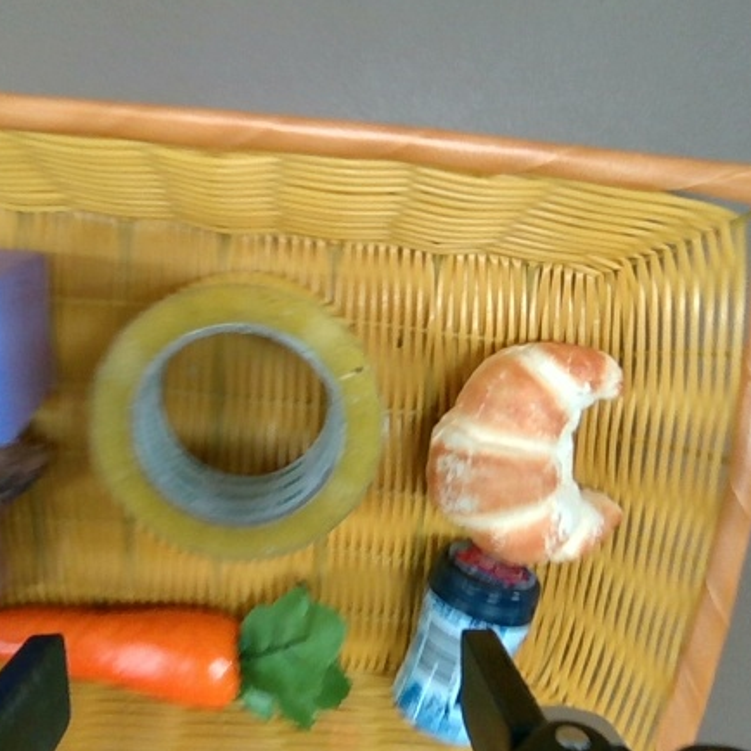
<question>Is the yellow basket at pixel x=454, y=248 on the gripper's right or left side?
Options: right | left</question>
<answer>right</answer>
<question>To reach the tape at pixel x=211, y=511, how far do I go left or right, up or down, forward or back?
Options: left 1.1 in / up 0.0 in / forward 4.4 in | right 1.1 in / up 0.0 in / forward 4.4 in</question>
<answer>left 1.1 in / up 0.0 in / forward 4.4 in</answer>
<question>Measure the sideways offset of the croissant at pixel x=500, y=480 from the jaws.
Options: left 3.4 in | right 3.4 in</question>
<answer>right 3.4 in</answer>
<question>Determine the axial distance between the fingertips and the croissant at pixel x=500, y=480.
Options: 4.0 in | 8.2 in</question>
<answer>4.0 in</answer>
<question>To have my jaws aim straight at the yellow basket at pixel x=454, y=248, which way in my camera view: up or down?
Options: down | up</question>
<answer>up</answer>
